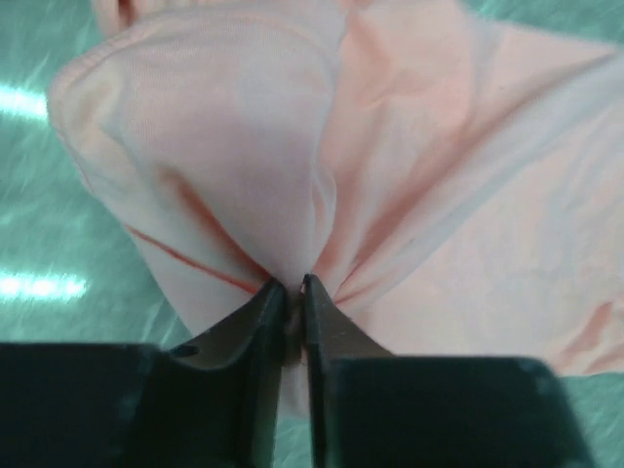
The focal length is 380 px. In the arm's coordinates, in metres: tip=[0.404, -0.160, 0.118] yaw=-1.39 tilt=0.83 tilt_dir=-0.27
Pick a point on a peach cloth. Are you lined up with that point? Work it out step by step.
Peach cloth: at (419, 153)
Spot straight below the gripper: (233, 241)
Gap right in the image ≈ 0.105 m
Gap up in the image ≈ 0.055 m
Image right, in the arm's axes = (cos(yaw), sin(yaw)) = (cos(-1.39), sin(-1.39)) = (0.180, -0.984)
Image up, in the arm's axes = (-sin(yaw), cos(yaw)) = (0.984, 0.180)
Move = gap right * image right + gap up * image up = 0.105 * (0.180, -0.984) + 0.055 * (0.984, 0.180) = (0.073, -0.093) m
Goal = tip + move = (0.404, -0.160) + (0.073, -0.093) = (0.477, -0.253) m
Length of the move = sqrt(0.073^2 + (-0.093)^2) = 0.118 m
Lined up (within 0.02 m)? 0.118 >= 0.02, so no
